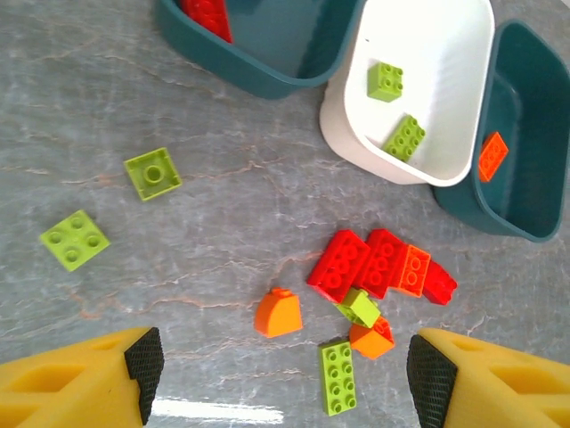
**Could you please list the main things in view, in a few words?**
Toy bricks, plastic bins, yellow-and-black gripper fingers

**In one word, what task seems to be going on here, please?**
Sorting

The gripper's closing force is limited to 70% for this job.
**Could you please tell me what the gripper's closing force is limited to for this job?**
The gripper's closing force is limited to 70%.

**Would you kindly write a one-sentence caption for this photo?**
A gripper hovers over colourful toy bricks scattered on a grey surface beside white and teal containers.

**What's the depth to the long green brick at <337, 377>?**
about 12.9 in

